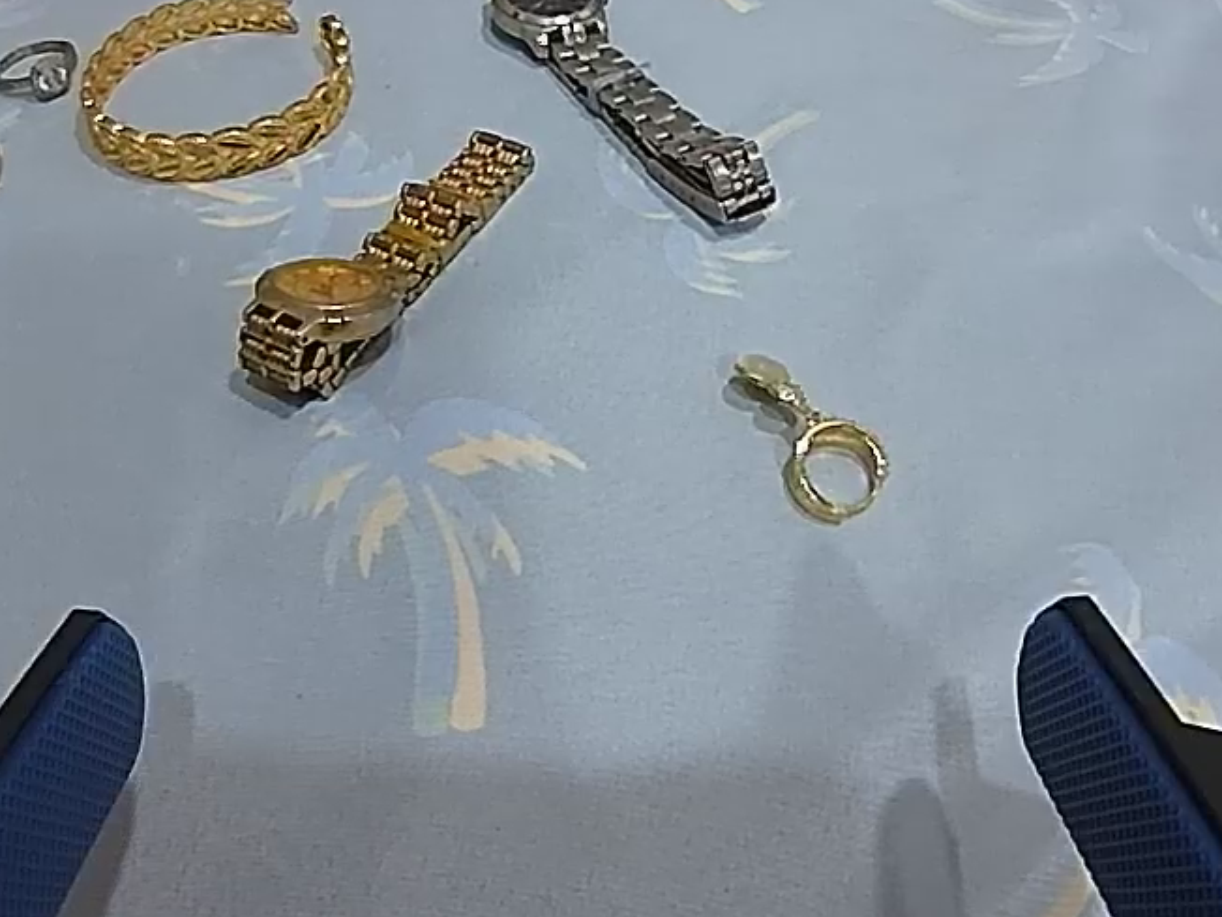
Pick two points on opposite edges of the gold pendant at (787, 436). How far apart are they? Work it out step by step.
True size ≈ 2.7 cm
Endpoints: (730, 392), (873, 501)
Apparent size = √((873 − 730)² + (501 − 392)²) = 180 px
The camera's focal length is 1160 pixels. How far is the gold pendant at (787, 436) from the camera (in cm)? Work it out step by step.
Depth = focal length × true size / apparent size = 1160 × 2.7 / 180 = 17.4 cm
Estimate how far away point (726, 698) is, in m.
0.140
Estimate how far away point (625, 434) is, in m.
0.169
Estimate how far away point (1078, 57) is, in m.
0.242
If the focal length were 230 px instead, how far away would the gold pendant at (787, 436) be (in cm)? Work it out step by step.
Depth = focal length × true size / apparent size = 230 × 2.7 / 180 = 3.5 cm
